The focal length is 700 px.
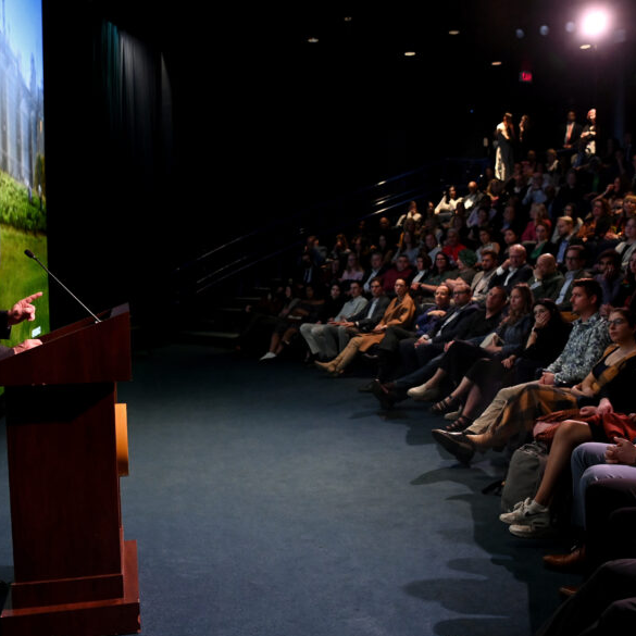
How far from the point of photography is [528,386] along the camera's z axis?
3.60 meters

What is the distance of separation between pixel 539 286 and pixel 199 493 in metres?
3.62

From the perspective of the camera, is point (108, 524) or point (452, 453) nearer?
point (108, 524)

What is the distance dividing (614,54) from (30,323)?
955 centimetres

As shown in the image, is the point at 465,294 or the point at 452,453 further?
the point at 465,294

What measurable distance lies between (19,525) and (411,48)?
1094cm

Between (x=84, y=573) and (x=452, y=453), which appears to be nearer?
(x=84, y=573)

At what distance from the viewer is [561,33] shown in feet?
36.1

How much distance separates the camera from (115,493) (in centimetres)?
215

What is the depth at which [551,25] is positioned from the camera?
10.9m

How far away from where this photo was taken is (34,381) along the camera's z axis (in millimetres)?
2002

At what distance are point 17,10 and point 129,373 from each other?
4.24m

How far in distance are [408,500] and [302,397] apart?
2.60m

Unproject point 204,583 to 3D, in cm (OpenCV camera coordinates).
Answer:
(-41, 97, 255)

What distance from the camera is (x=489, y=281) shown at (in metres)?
6.57

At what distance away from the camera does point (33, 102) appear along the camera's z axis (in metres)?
5.71

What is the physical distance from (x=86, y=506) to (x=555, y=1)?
34.1ft

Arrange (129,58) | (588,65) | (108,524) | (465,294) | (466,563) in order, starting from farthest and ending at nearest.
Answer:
1. (588,65)
2. (129,58)
3. (465,294)
4. (466,563)
5. (108,524)

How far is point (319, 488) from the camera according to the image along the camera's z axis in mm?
3612

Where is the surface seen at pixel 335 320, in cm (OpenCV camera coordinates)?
(20, 2, 788)

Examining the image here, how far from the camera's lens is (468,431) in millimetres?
3987

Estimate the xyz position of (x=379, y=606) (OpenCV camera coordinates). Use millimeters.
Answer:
(211, 981, 2384)

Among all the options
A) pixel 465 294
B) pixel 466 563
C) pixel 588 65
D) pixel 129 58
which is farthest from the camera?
pixel 588 65
